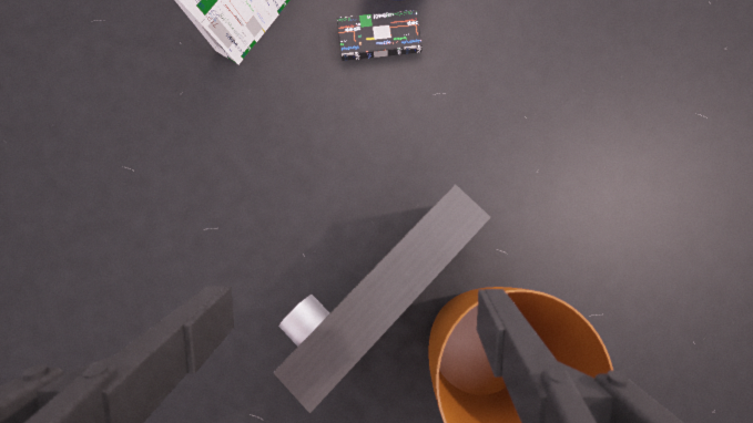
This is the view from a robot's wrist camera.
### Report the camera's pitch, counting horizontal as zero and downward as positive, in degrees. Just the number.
81

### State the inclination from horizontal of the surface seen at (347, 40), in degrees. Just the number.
0

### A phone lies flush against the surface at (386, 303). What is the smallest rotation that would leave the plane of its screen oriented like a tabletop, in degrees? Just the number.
0

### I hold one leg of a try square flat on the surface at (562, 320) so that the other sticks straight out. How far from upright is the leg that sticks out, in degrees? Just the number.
88

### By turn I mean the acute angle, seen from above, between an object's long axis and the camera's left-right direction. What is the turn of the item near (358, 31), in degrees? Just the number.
7

